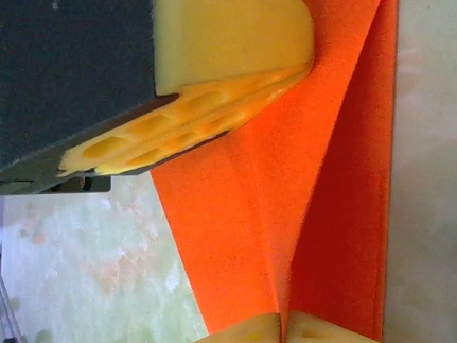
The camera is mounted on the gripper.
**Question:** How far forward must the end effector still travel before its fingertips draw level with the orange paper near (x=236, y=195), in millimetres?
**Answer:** Around 41 millimetres to go.

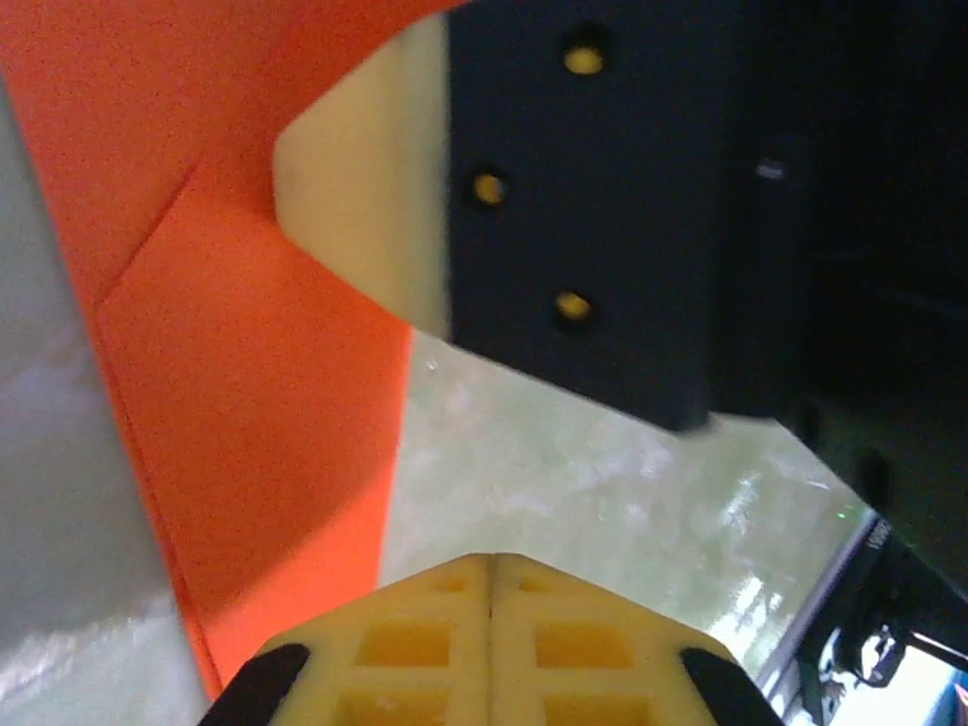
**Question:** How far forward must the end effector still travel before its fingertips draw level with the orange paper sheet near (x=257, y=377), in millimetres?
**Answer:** Around 15 millimetres to go.

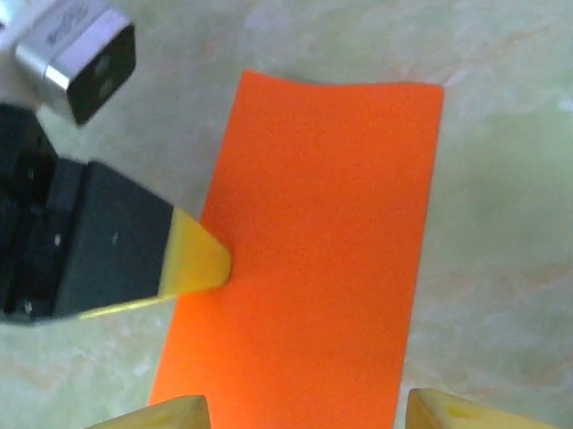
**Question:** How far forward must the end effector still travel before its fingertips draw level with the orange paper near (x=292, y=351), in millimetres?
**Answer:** Around 90 millimetres to go.

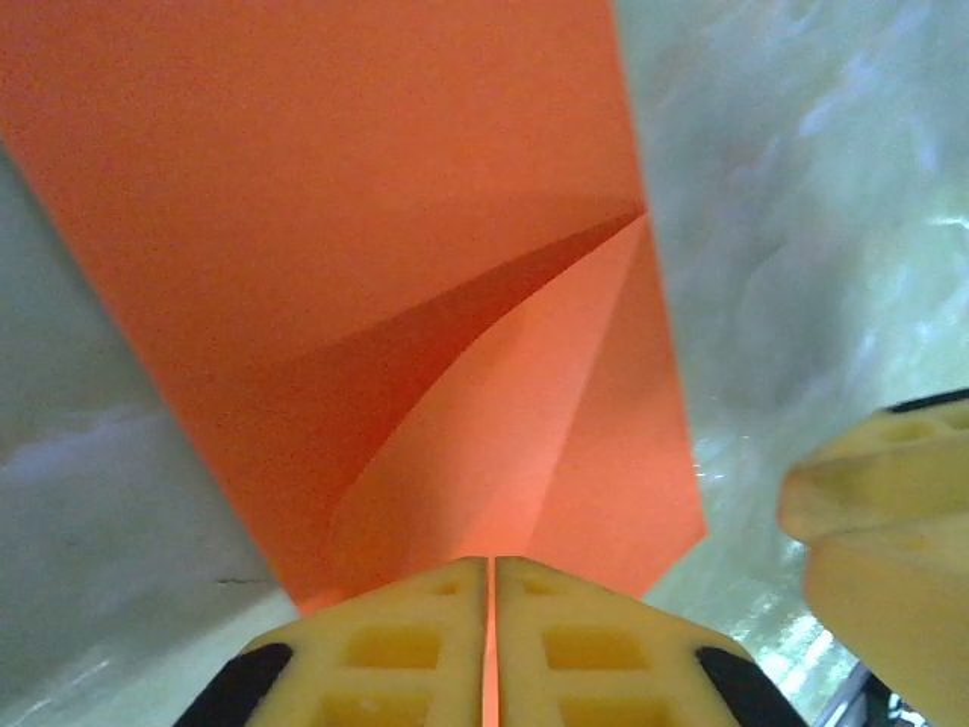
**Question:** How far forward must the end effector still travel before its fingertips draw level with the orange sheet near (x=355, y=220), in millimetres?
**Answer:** Around 21 millimetres to go.

